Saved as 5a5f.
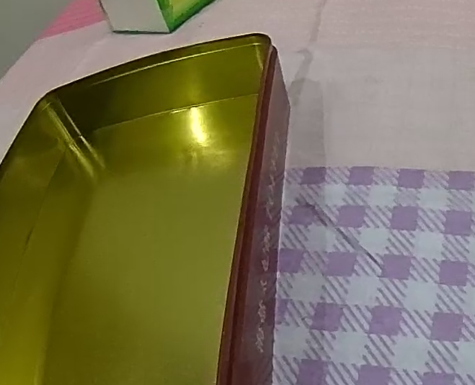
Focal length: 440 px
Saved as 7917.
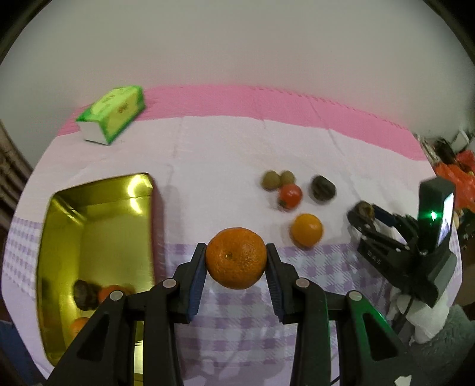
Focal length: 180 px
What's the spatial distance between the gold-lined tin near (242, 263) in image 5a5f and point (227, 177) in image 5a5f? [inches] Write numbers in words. four inches
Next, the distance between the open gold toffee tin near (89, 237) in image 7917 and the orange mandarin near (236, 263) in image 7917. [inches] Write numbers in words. eight inches
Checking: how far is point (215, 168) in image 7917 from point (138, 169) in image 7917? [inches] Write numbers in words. five inches
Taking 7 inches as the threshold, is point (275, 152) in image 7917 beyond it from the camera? yes
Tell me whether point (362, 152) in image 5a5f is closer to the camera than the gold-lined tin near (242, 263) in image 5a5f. no
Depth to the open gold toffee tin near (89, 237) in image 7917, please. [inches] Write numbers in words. seven inches
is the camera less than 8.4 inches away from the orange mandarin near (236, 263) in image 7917 yes
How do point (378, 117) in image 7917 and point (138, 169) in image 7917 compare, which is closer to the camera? point (138, 169) in image 7917
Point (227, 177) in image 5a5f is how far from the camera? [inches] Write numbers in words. ten inches
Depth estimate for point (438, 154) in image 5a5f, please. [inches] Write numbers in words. nine inches
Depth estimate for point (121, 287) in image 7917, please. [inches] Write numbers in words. six inches
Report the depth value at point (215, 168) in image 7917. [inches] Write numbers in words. ten inches
